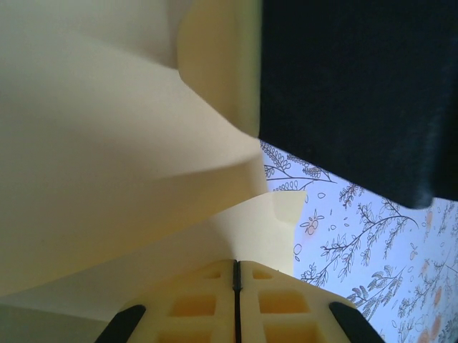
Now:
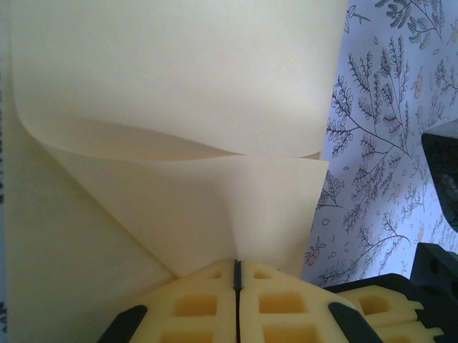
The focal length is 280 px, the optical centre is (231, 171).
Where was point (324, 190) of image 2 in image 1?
[316, 166]
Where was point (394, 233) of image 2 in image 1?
[397, 213]
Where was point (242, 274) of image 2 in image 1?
on the gripper
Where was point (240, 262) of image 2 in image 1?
on the gripper
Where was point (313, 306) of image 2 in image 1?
on the gripper
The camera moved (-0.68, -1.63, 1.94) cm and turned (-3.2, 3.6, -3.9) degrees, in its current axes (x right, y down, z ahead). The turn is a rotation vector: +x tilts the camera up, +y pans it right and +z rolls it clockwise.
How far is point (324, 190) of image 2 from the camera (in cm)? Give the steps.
Same point in image 1: (316, 166)
Lens distortion: small
Corrected for the turn = (316, 166) rotated by (3.2, -3.6, 3.9) degrees = (298, 156)
Parallax in y = 156 − 190 = -34 px
Pixels from centre = 156 − 171 = -15 px
Depth = (focal length × move down − pixels from centre × move ahead) ÷ parallax = (280 × (-1.63) − (-15) × 1.94) ÷ (-34) = (-456.4 − (-29.1)) ÷ (-34) = -427.3 ÷ (-34) = 12.6 cm
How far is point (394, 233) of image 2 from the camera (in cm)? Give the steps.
Same point in image 1: (397, 213)
Lens distortion: small
Corrected for the turn = (397, 213) rotated by (3.2, -3.6, 3.9) degrees = (370, 206)
Parallax in y = 206 − 233 = -27 px
Pixels from centre = 206 − 171 = 35 px
Depth = (focal length × move down − pixels from centre × move ahead) ÷ parallax = (280 × (-1.63) − 35 × 1.94) ÷ (-27) = (-456.4 − 67.9) ÷ (-27) = -524.3 ÷ (-27) = 19.4 cm
